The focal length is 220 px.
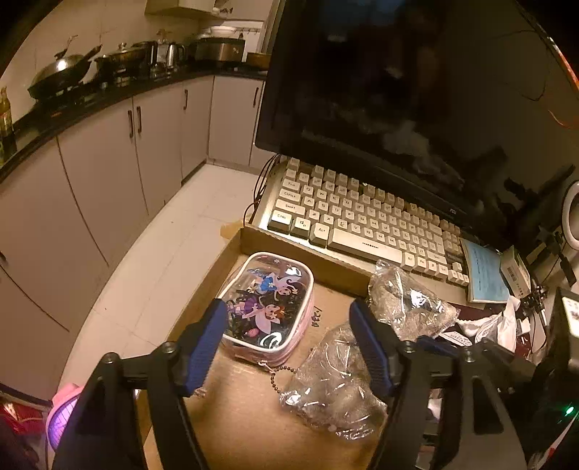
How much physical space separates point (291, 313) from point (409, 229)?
0.771 ft

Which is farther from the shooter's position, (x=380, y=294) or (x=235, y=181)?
(x=235, y=181)

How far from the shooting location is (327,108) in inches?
9.78

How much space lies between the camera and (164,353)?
65 millimetres

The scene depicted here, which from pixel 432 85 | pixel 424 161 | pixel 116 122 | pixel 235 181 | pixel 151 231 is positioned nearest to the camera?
pixel 432 85

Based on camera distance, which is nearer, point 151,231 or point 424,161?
point 424,161

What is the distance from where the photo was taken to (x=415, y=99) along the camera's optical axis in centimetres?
20.9

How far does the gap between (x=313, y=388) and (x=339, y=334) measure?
0.05 meters

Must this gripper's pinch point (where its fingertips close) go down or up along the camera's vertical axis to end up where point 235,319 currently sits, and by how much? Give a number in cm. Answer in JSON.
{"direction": "down", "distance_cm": 2.3}

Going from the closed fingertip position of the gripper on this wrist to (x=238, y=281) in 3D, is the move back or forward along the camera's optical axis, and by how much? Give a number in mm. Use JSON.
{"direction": "forward", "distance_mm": 58}

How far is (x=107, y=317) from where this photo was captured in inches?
27.33

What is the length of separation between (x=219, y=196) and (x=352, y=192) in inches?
47.53

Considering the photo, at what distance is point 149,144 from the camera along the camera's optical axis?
83.6 centimetres

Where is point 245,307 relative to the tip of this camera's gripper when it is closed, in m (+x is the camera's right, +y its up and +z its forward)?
(-0.034, -0.016, 0.039)

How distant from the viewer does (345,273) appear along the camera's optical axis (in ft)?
0.71

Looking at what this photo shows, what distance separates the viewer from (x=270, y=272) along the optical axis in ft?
0.66

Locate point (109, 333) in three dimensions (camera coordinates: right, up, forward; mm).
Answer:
(-763, -384, 658)

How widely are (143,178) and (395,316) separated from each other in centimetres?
113.8

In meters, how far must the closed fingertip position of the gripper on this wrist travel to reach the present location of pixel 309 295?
0.06

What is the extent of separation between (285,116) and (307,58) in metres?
0.09

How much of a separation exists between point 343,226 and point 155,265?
0.98 meters

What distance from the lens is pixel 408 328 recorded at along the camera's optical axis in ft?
0.57

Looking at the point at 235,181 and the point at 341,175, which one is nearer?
the point at 341,175

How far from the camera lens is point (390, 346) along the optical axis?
0.236ft

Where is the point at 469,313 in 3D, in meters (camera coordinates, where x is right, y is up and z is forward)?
(0.301, -0.118, 0.267)

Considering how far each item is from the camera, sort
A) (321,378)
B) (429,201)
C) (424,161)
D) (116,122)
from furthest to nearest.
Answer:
(116,122), (429,201), (424,161), (321,378)

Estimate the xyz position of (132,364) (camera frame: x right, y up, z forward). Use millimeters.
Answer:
(-60, -47, 60)
